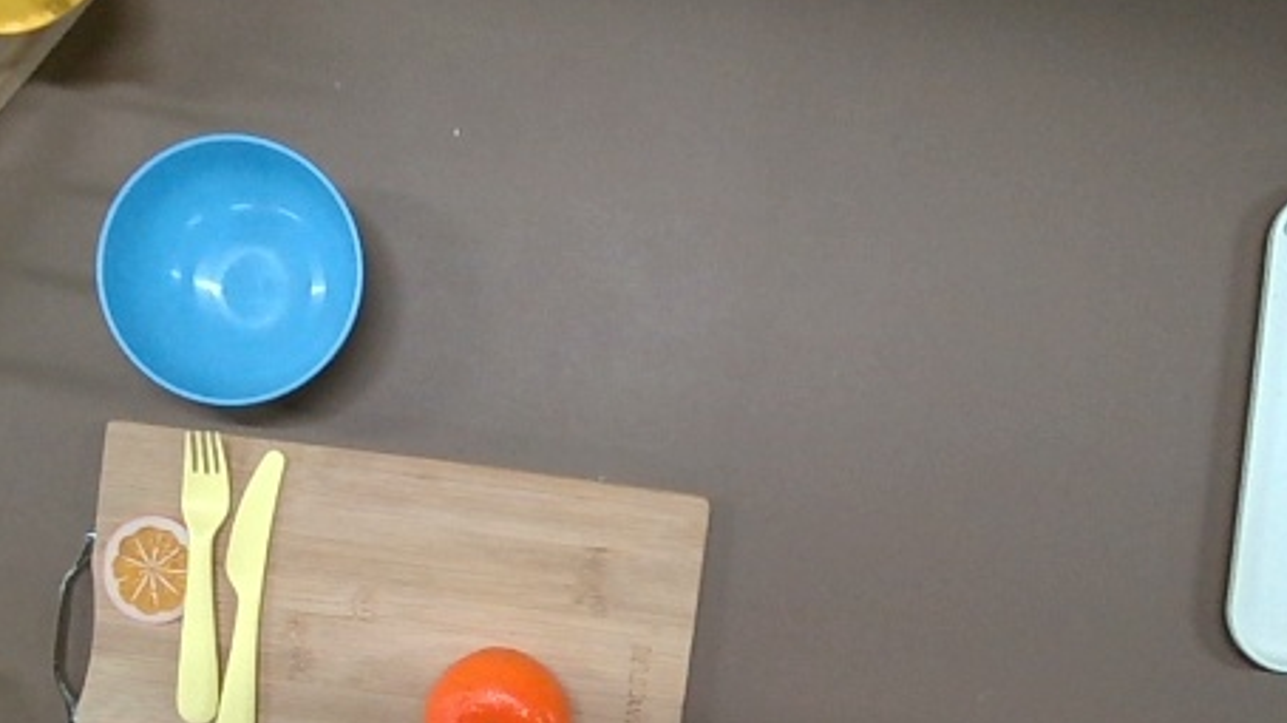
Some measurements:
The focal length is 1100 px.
> Give your best guess for how wide the blue bowl at pixel (231,270) is. Use cm.
13.3 cm
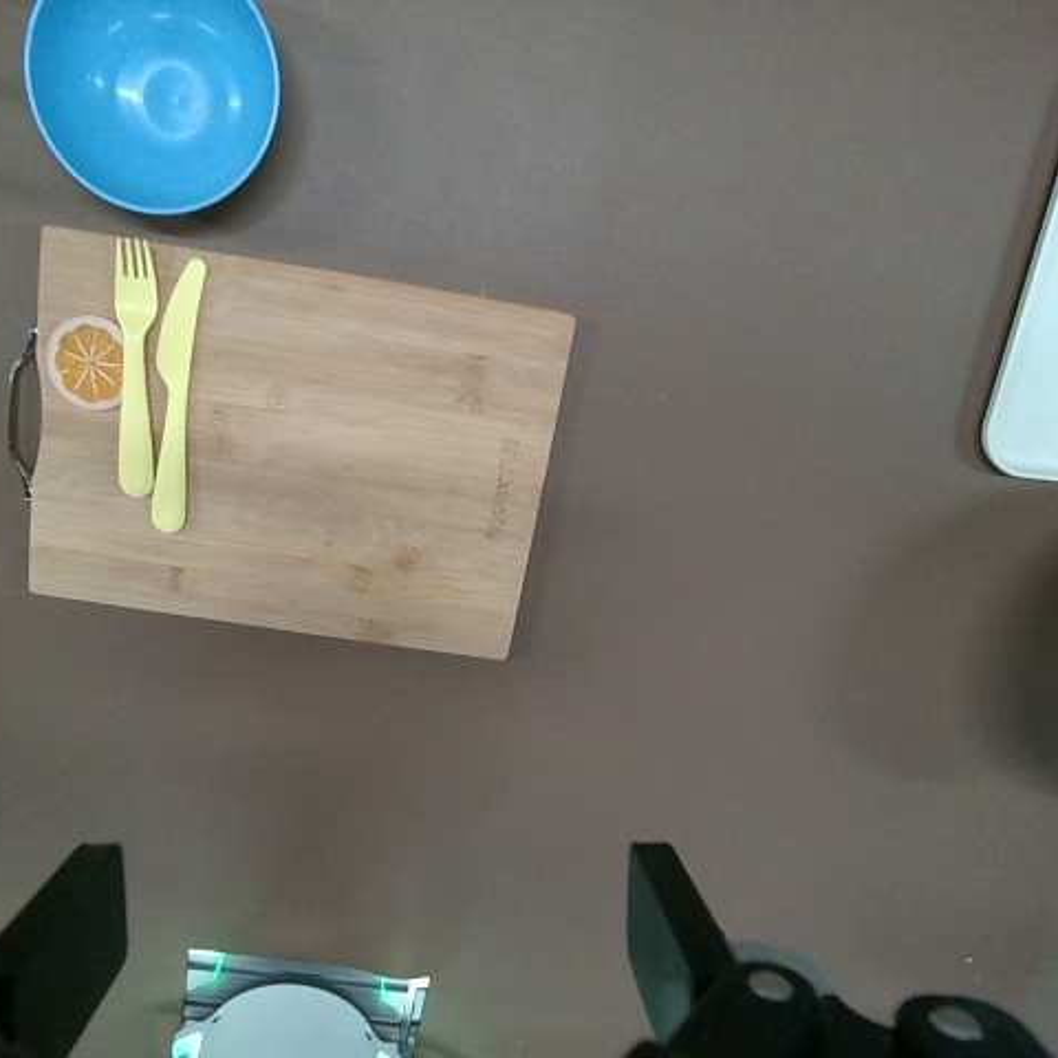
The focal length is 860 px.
> Give your best guess for how wide the orange at pixel (84,342) is. Use cm.
4.7 cm
